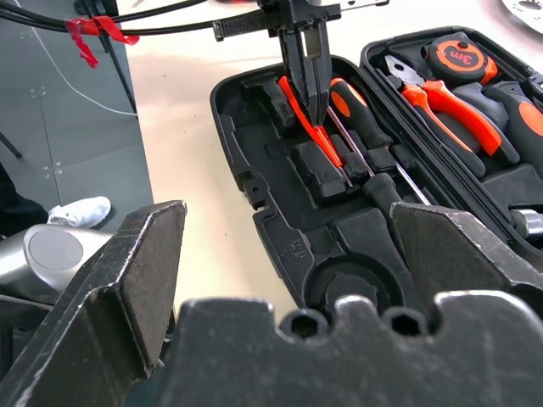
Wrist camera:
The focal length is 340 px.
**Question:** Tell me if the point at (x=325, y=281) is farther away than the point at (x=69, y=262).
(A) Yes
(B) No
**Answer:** (B)

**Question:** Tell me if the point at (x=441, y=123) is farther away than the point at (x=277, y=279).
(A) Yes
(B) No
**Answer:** (A)

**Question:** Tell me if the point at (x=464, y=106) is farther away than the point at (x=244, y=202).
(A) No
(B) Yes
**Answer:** (B)

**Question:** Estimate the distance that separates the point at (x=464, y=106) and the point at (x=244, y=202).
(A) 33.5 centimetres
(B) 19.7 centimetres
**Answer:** (B)

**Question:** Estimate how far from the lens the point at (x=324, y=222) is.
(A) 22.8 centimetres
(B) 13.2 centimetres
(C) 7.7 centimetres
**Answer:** (A)

